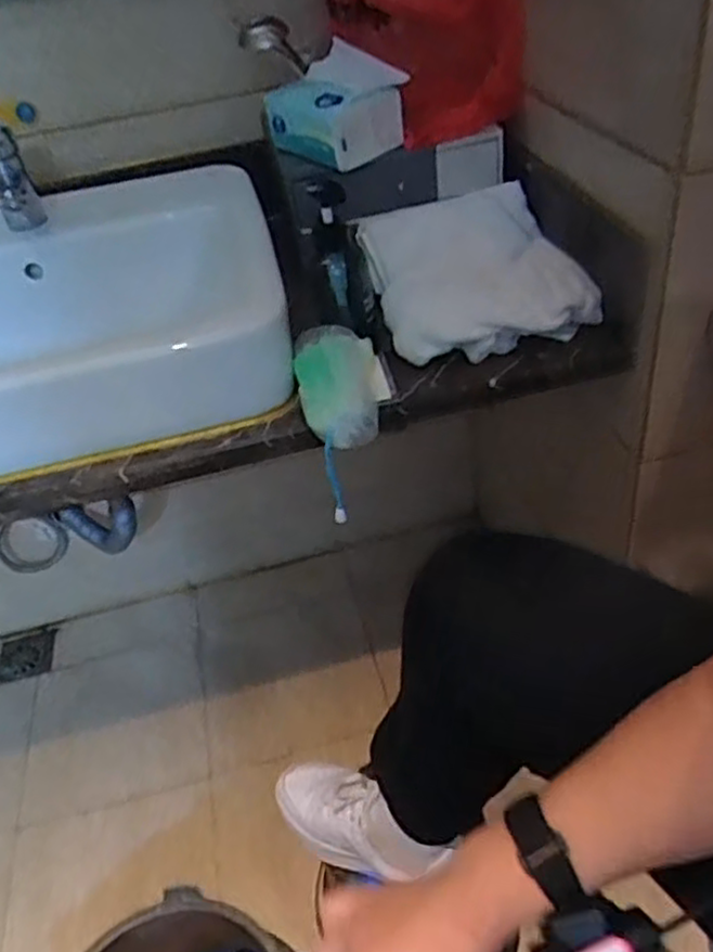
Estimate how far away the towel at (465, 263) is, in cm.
80.5
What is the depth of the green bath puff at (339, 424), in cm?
70.0
